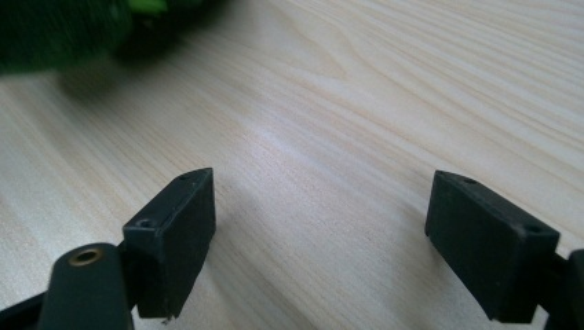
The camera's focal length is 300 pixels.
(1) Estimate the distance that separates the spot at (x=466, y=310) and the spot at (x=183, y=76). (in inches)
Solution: 5.7 inches.
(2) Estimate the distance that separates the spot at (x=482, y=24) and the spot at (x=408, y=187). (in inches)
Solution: 4.5 inches.
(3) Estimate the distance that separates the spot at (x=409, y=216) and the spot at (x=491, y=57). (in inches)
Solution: 4.0 inches.
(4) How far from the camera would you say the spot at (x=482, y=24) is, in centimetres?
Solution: 16.1 centimetres.
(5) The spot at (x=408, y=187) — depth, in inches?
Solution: 4.5 inches.
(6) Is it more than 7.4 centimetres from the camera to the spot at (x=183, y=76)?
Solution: Yes.
